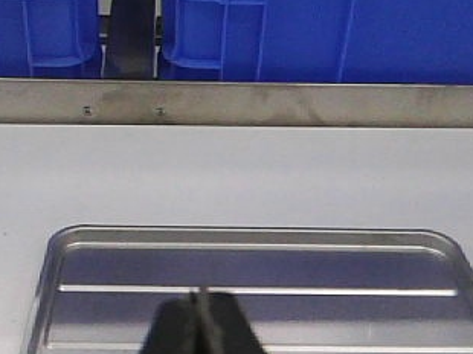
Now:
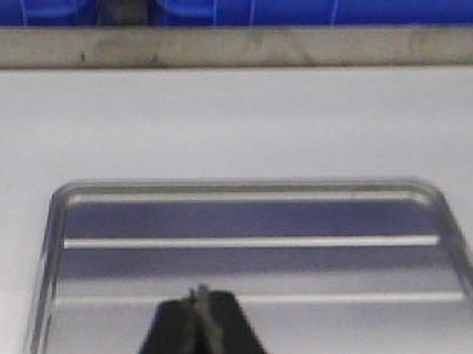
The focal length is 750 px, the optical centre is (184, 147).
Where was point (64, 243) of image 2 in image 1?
[60, 287]
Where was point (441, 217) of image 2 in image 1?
[460, 270]
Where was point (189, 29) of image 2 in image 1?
[196, 83]
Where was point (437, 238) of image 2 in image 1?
[455, 292]
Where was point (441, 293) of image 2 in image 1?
[462, 347]
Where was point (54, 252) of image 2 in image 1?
[49, 295]
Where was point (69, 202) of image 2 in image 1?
[67, 247]
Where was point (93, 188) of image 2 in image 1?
[93, 233]
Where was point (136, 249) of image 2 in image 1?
[136, 294]
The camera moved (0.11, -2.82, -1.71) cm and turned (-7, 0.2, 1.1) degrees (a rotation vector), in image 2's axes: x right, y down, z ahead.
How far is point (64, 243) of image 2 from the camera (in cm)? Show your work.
Match in image 1: (60, 287)
Lens distortion: small
Without the rotation = (60, 287) rotated by (7, -0.2, -1.1) degrees = (61, 196)
Disparity in y = 196 - 243 = -47 px
Pixels from centre = 196 - 147 = 49 px
Depth = (focal length * move down - pixels from centre * move ahead) / disparity = (750 * (-2.82) - 49 * (-1.71)) / (-47) = (-2115 - (-83.79)) / (-47) = -2031.21 / (-47) = 43.2 cm
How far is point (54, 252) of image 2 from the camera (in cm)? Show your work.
Match in image 1: (49, 295)
Lens distortion: small
Without the rotation = (49, 295) rotated by (7, -0.2, -1.1) degrees = (50, 204)
Disparity in y = 204 - 252 = -48 px
Pixels from centre = 204 - 147 = 57 px
Depth = (focal length * move down - pixels from centre * move ahead) / disparity = (750 * (-2.82) - 57 * (-1.71)) / (-48) = (-2115 - (-97.47)) / (-48) = -2017.53 / (-48) = 42.0 cm
